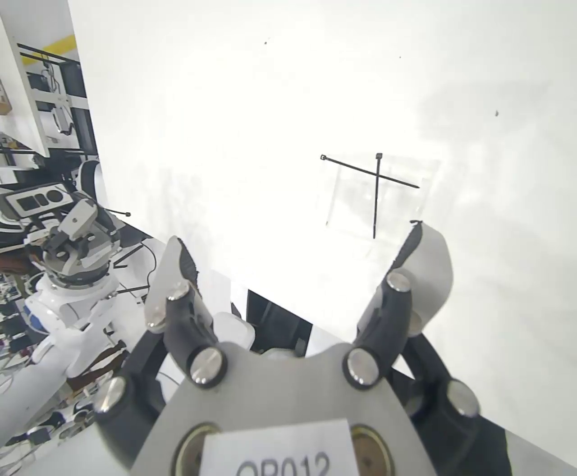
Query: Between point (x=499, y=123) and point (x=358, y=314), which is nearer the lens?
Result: Point (x=499, y=123).
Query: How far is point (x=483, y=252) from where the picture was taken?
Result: 18.6 centimetres.
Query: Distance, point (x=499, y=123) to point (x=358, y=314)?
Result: 23.6 centimetres.
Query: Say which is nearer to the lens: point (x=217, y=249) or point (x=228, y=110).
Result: Point (x=228, y=110).
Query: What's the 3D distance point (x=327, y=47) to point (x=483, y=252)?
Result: 25.1 centimetres.
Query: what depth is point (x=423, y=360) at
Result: 7.5 centimetres.
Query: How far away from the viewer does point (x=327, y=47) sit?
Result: 20.7 centimetres.
